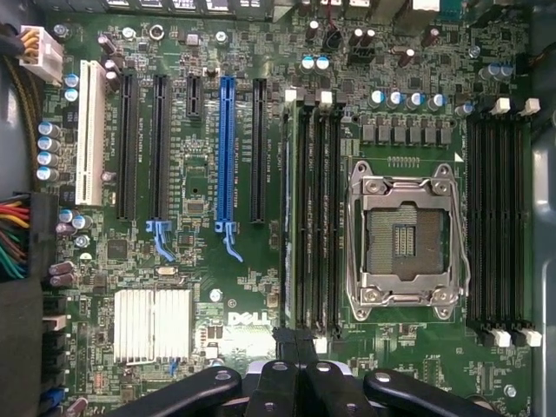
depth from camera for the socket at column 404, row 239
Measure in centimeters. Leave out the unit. 22.2
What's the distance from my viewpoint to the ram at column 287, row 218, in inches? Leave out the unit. 7.8
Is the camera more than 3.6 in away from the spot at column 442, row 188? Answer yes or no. yes
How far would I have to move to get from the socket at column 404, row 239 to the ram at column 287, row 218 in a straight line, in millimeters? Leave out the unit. 82
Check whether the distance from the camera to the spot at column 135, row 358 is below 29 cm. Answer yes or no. yes
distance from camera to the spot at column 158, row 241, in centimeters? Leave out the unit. 19.9
